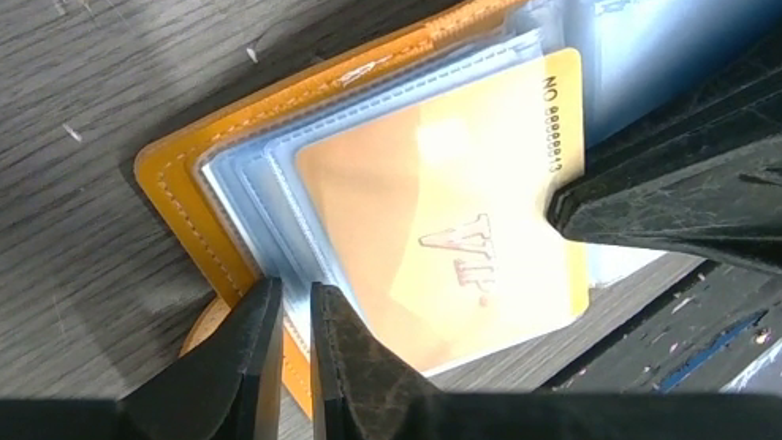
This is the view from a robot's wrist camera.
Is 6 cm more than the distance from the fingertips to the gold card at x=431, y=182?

Yes.

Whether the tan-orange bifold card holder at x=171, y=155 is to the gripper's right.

No.

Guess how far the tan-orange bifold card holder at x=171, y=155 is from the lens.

12.2 cm from the camera.

